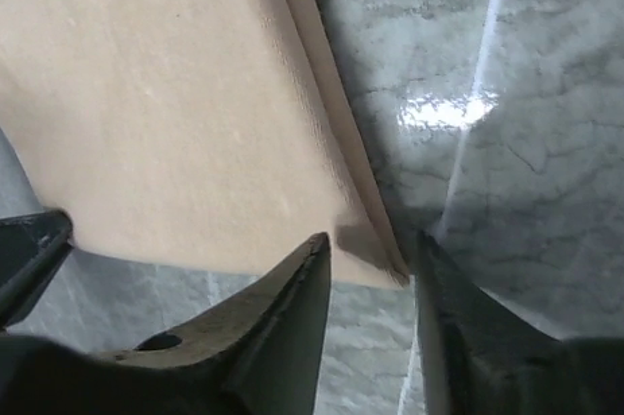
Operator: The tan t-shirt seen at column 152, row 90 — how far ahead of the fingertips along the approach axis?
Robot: I'd say 0.061 meters.
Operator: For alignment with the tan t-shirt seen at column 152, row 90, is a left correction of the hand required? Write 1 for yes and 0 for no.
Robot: 1
